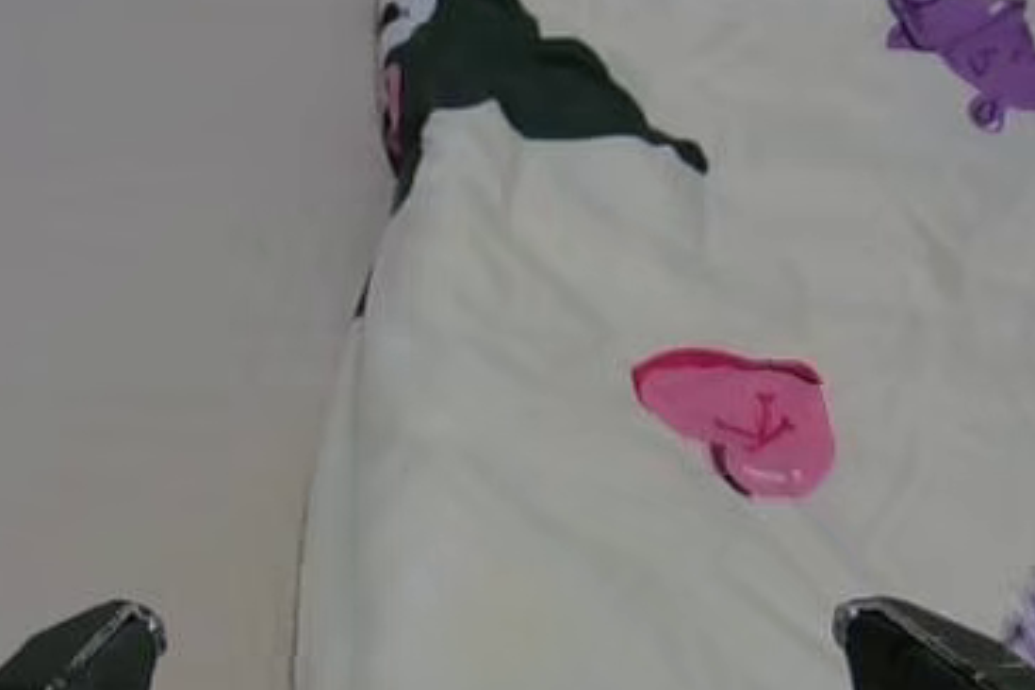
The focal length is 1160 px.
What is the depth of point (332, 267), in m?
0.453
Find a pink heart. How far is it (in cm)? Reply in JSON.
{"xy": [759, 414], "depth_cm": 38.2}
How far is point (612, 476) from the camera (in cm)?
35.8
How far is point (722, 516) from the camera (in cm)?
35.4
